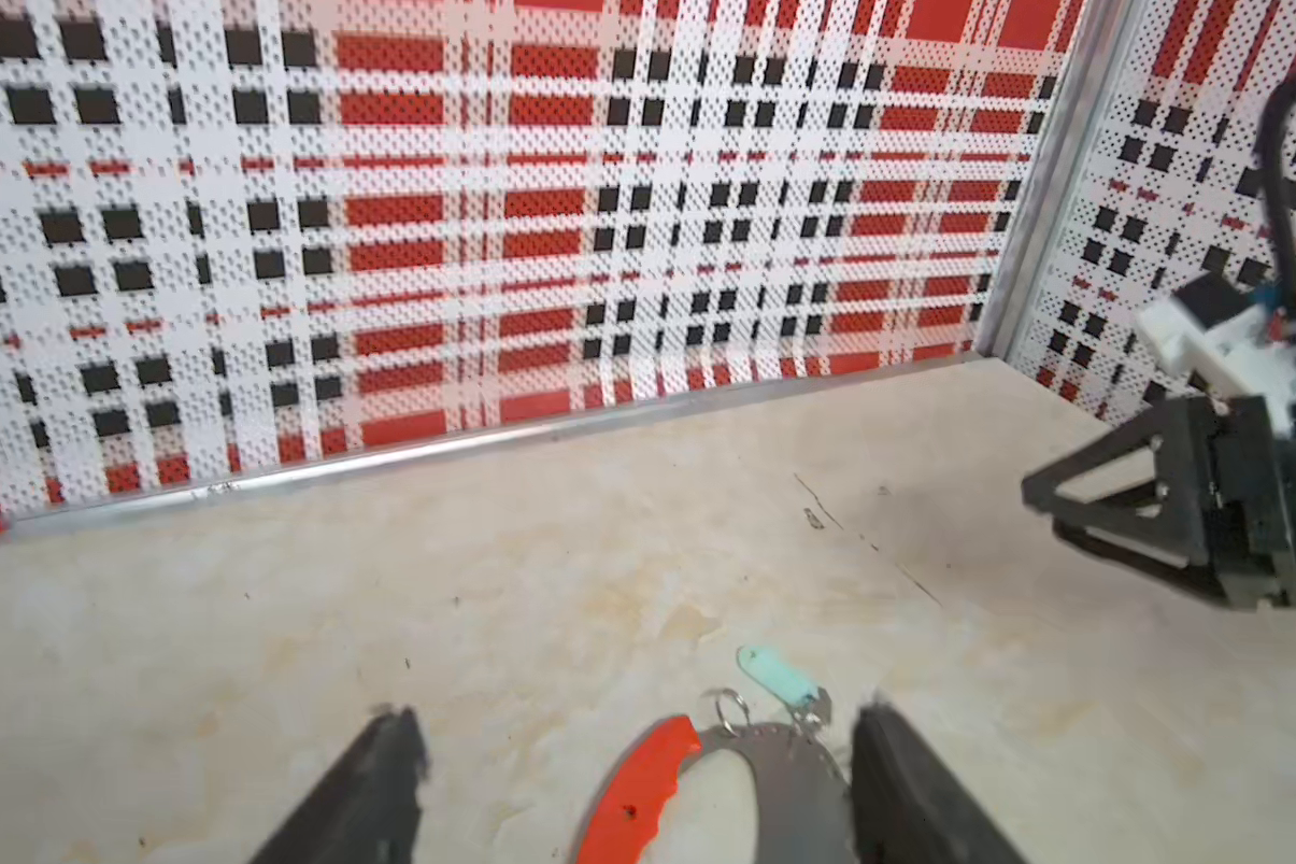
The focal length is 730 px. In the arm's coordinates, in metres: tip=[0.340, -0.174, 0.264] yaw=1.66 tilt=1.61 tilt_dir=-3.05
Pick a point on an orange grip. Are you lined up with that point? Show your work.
Orange grip: pixel (637, 794)
Spot straight below the gripper: below the image
Offset right in the image ≈ 0.031 m
Offset up in the image ≈ 0.170 m
Image right, in the arm's axes = (cos(yaw), sin(yaw)) = (cos(1.66), sin(1.66)) = (-0.089, 0.996)
Image up, in the arm's axes = (-sin(yaw), cos(yaw)) = (-0.996, -0.089)
Move = offset right × image right + offset up × image up = 0.031 × (-0.089, 0.996) + 0.170 × (-0.996, -0.089) = (-0.172, 0.016) m
Goal = tip + move = (0.340, -0.174) + (-0.172, 0.016) = (0.168, -0.158) m
Length of the move = √((-0.172)² + 0.016²) = 0.173 m
Lined up (within 0.02 m)? 0.173 ≥ 0.02, so no
